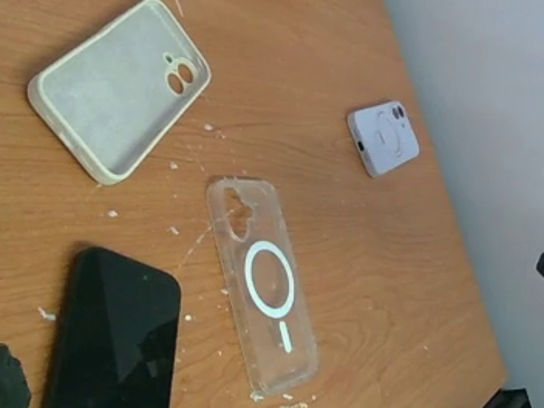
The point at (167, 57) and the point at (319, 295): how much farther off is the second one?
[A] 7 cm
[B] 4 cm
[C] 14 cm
A
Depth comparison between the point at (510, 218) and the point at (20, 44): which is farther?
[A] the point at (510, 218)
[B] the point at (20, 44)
A
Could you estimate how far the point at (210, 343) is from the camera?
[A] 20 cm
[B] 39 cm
B
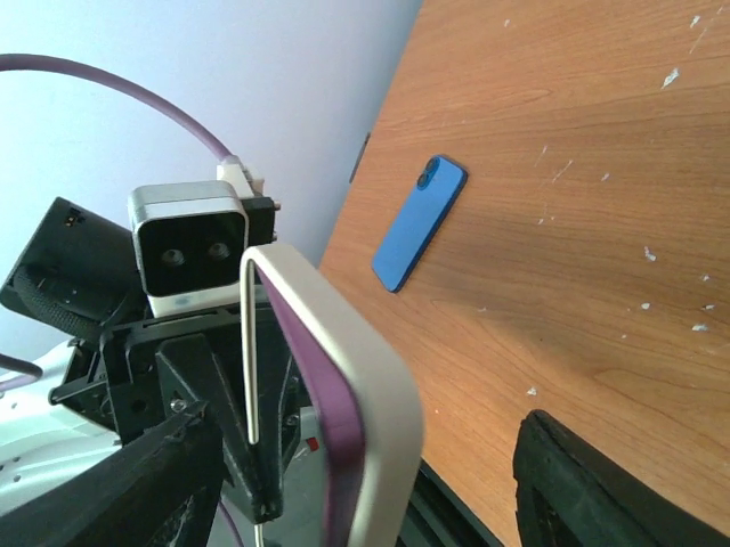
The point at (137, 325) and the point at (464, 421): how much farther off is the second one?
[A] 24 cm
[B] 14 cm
B
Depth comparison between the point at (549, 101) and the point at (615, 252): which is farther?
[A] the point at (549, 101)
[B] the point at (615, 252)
A
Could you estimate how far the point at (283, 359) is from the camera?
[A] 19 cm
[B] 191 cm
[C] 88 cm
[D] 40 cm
A
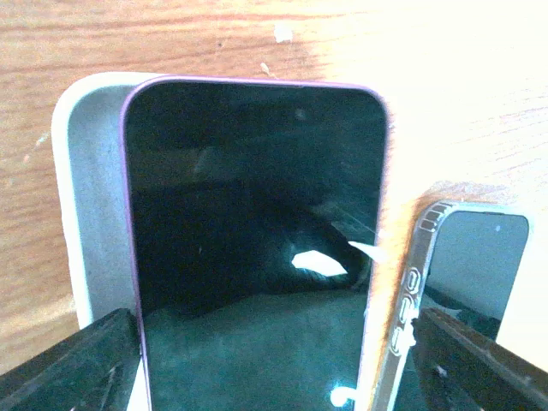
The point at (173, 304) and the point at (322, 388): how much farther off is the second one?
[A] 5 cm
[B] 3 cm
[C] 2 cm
B
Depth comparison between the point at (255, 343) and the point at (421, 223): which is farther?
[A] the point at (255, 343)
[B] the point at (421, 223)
B
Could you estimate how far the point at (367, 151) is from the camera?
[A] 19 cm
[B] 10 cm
B
